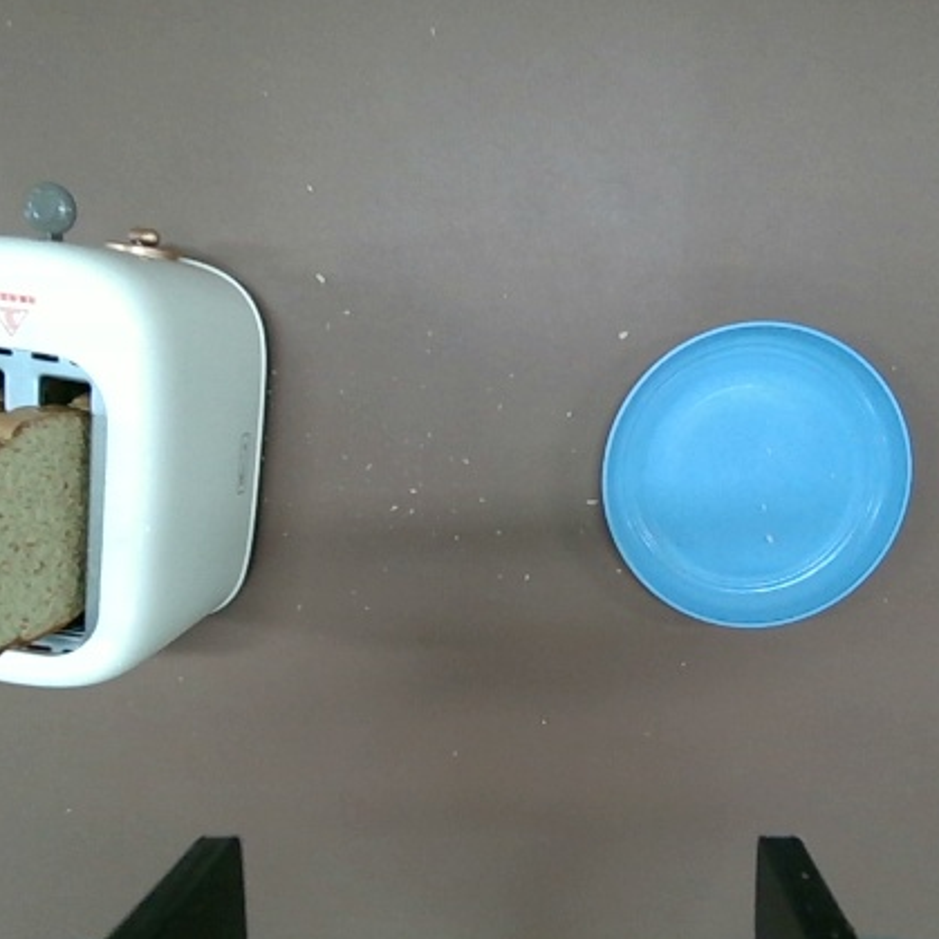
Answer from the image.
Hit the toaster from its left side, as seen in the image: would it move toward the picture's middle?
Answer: yes
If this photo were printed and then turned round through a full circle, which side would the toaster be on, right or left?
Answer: left
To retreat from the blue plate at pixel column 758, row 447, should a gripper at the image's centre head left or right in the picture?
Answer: left
